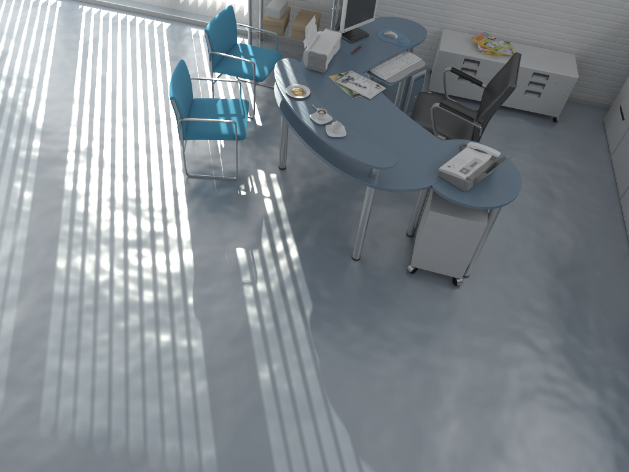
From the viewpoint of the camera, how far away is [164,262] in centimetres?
363

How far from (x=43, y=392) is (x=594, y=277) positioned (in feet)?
11.9

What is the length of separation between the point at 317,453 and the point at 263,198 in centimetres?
193

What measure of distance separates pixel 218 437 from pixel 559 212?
307 cm

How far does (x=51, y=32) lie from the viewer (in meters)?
5.42

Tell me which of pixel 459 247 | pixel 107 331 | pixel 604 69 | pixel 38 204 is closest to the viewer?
pixel 107 331

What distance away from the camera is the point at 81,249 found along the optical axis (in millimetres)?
3641

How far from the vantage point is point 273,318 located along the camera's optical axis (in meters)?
3.41

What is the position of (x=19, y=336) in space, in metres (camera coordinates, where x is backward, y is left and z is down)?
(-3.17, 1.72, 0.58)

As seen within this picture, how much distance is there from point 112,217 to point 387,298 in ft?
6.57

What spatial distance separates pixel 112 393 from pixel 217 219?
1.42 meters

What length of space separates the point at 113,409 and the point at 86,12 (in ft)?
14.9

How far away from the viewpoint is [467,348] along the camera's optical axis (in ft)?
11.1

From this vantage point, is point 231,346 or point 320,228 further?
point 320,228

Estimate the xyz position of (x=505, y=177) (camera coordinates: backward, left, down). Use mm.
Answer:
(-3332, -1167, -359)

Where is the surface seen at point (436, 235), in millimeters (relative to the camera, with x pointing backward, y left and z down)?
(-3429, -768, -6)

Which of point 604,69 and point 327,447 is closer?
point 327,447

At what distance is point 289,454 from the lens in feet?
9.36

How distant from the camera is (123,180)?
13.5ft

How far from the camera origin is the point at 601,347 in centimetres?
347

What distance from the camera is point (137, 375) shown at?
10.1 ft

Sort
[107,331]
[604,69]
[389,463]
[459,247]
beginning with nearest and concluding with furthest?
[389,463], [107,331], [459,247], [604,69]

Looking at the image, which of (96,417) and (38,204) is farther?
(38,204)
